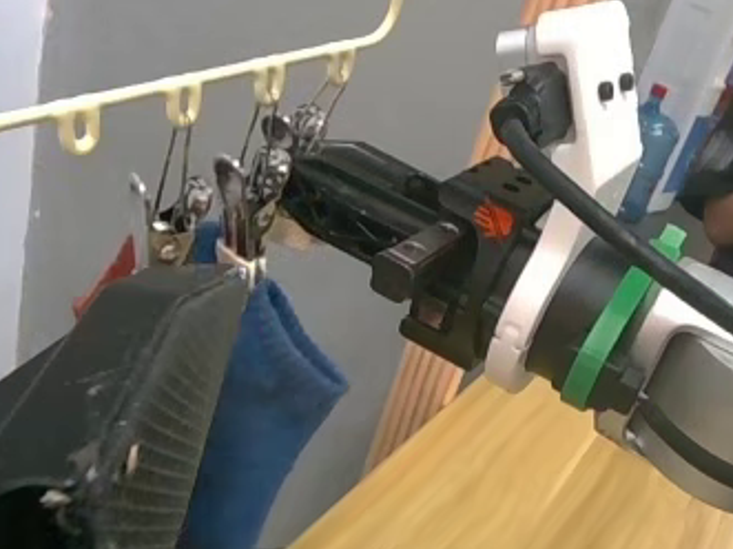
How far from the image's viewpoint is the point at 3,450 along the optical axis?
0.218 ft

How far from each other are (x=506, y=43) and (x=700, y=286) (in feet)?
0.27

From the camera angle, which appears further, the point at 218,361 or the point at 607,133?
the point at 607,133

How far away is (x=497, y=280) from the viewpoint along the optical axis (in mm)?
250

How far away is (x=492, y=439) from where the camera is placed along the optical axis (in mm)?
591

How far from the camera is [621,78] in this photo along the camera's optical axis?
237 mm

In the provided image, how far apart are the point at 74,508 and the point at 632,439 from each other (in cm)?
21.9

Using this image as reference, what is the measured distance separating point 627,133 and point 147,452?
20.1 centimetres

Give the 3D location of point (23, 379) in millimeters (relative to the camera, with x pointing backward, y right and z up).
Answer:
(-73, -27, -8)

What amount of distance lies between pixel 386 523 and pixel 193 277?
43.9 cm

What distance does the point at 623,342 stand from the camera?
9.44 inches

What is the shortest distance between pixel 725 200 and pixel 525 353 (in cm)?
97.1

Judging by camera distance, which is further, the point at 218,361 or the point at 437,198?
the point at 437,198

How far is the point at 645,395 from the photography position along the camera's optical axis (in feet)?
0.81

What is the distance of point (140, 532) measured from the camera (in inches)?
2.88

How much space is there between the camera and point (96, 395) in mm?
71

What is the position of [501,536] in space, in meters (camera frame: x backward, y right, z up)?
(-0.507, 0.079, -0.153)

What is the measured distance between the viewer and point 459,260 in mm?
256

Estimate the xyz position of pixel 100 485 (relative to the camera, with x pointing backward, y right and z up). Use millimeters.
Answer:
(-64, -19, -15)

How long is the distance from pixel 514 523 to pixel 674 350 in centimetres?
30.8

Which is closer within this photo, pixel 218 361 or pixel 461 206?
pixel 218 361
